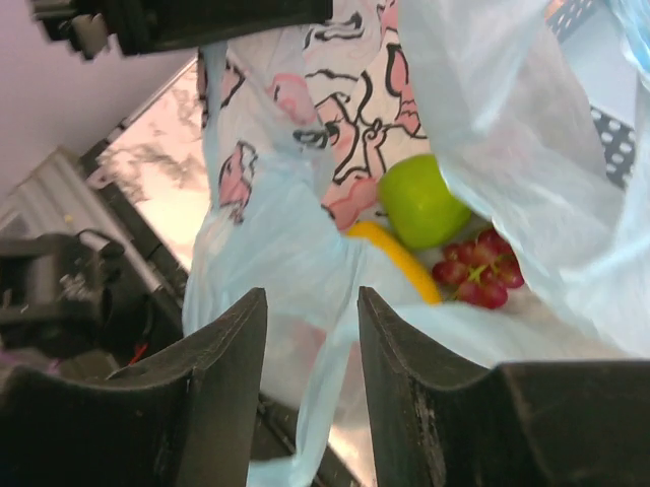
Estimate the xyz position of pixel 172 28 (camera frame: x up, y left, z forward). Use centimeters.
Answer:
(7.4, 5.3, 13.4)

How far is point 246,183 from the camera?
0.23 m

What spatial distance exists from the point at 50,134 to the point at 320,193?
0.45 m

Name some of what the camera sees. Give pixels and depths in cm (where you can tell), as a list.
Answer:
- apple [423, 203]: 30.4 cm
- yellow fruit [398, 262]

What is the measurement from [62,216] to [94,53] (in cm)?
46.3

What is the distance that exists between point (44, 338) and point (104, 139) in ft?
1.14

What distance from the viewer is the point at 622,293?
0.12m

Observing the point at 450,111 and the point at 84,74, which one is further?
the point at 84,74

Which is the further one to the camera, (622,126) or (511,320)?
(622,126)

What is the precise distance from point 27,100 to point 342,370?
512 mm

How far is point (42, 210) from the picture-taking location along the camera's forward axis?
1.664ft

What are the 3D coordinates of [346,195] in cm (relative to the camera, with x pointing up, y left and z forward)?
(4.8, -1.8, 38.1)

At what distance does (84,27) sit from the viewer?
0.11m

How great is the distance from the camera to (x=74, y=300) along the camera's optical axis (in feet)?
0.97

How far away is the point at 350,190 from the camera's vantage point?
37.9 cm

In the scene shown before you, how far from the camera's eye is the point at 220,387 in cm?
8.3

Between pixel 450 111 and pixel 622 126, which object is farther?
pixel 622 126

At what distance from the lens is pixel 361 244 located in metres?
0.23
